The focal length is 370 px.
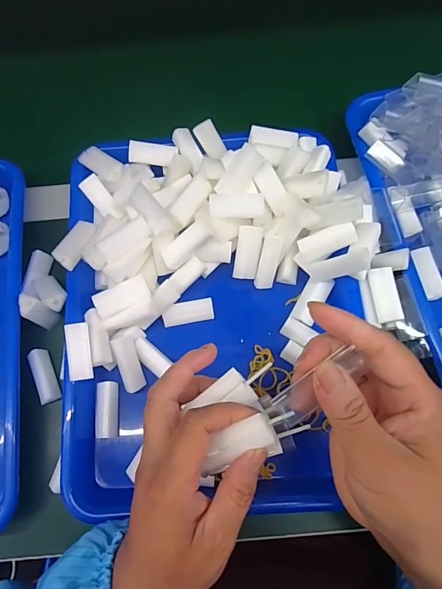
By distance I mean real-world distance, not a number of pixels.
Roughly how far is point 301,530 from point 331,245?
22.8 centimetres

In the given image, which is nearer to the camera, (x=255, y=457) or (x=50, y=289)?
(x=255, y=457)

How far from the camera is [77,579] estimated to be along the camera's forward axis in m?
0.204

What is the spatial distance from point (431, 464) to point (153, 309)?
20.9 cm

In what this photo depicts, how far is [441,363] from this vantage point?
0.995ft

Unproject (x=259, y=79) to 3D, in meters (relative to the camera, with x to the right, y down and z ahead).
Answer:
(0.102, -0.588, 1.070)

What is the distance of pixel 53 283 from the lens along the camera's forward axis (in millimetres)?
322

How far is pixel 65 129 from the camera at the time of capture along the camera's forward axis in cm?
79.9

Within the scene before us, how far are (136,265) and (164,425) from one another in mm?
154

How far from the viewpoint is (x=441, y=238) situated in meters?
0.354

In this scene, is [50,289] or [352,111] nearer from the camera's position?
[50,289]

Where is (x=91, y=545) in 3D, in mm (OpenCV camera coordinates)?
(-82, 159, 217)

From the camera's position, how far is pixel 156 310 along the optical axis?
0.989 feet

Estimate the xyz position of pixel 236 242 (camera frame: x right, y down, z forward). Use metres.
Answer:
(0.013, -0.044, 0.328)

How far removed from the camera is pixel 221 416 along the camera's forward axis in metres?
0.198

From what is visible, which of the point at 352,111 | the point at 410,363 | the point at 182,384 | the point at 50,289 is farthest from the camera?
the point at 352,111

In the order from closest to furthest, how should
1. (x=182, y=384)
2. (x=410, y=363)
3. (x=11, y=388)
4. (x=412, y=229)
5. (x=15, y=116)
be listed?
(x=410, y=363)
(x=182, y=384)
(x=11, y=388)
(x=412, y=229)
(x=15, y=116)

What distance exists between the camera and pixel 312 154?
0.349 m

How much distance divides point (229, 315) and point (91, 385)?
13.5cm

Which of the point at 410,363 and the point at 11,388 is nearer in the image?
the point at 410,363

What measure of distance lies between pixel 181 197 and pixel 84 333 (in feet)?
0.457

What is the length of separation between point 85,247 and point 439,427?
278mm

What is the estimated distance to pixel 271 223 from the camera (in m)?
0.337
